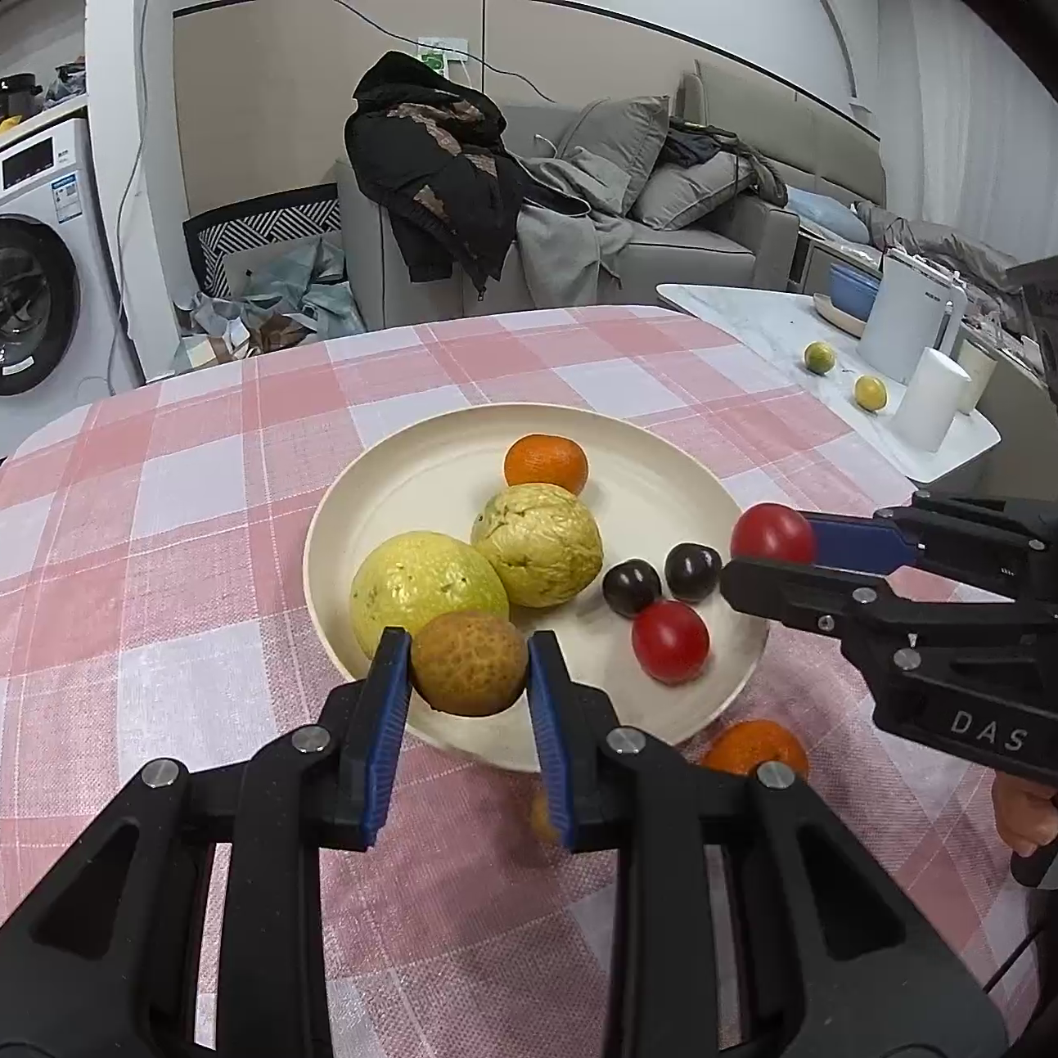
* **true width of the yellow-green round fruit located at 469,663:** 2.7 cm.
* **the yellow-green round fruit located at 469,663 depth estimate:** 10.8 cm.
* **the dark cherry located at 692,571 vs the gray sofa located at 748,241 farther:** The gray sofa.
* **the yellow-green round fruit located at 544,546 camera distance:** 17.4 cm.
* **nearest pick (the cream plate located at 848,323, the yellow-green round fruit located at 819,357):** The yellow-green round fruit.
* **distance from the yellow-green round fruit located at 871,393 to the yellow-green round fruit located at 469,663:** 70.1 cm.
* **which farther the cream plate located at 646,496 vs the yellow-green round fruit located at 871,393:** The yellow-green round fruit.
